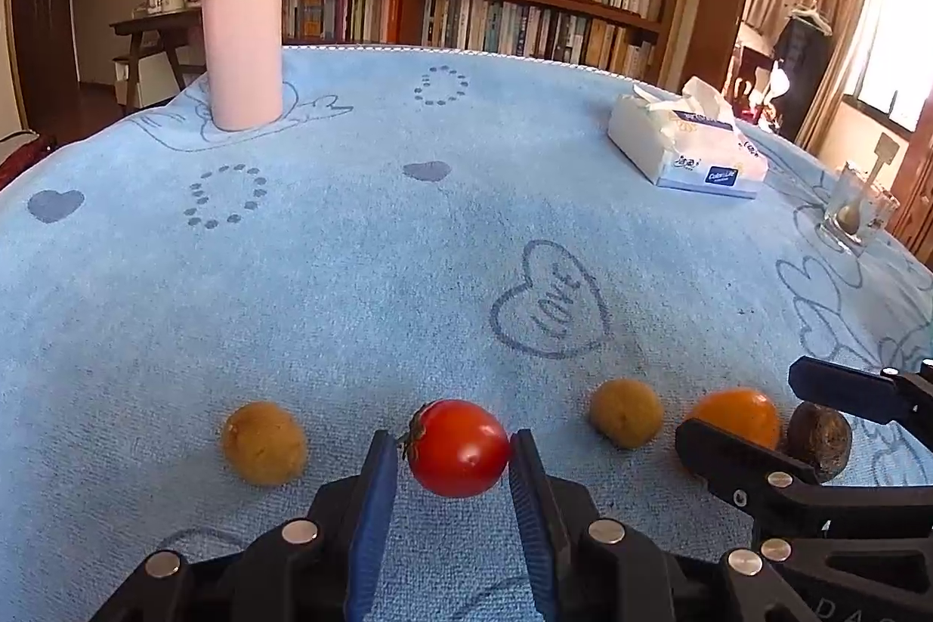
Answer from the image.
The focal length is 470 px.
[request] would the red tomato be more than 1 cm across
[reply] yes
[request] In this image, which is closer: the red tomato or the pink flask?
[reply] the red tomato
[request] So how far away from us is the tissue box in this picture in centimeters? Roughly is fine.
[reply] 30 cm
